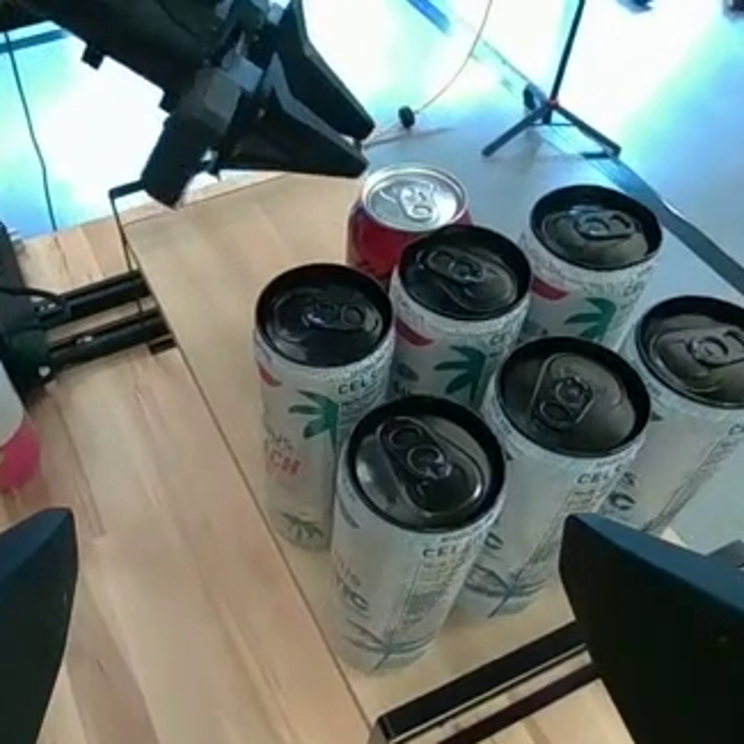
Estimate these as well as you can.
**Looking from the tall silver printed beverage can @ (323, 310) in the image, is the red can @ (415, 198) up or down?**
Up

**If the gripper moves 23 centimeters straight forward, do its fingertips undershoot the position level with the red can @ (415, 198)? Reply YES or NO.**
YES

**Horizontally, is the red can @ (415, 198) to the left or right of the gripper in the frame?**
Right

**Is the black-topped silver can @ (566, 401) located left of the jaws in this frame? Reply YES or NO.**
NO

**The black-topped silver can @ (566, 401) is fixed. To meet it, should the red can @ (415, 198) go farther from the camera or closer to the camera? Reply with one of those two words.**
Closer

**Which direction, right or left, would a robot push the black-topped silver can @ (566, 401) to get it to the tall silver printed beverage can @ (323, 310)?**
Left

